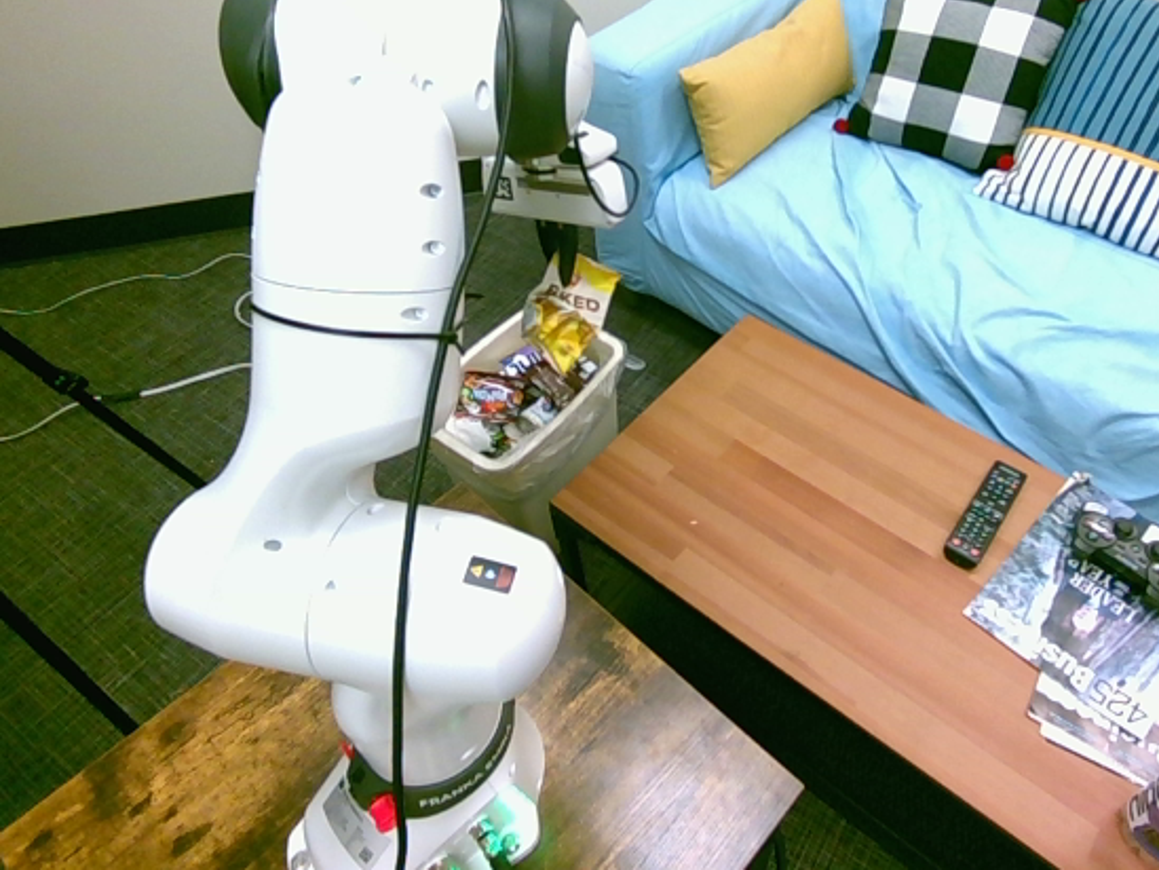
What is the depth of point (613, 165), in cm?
100.4
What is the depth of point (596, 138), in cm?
99.5
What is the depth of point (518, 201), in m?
1.06
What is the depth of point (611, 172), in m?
1.00
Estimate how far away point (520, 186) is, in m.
1.05
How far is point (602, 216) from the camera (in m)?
1.01
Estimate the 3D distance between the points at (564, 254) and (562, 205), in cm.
7.1
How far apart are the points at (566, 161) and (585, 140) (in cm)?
3.6
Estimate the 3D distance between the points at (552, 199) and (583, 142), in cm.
9.1
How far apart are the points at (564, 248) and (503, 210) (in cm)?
9.7
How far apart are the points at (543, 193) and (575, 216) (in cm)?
5.1
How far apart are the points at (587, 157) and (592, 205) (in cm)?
6.5
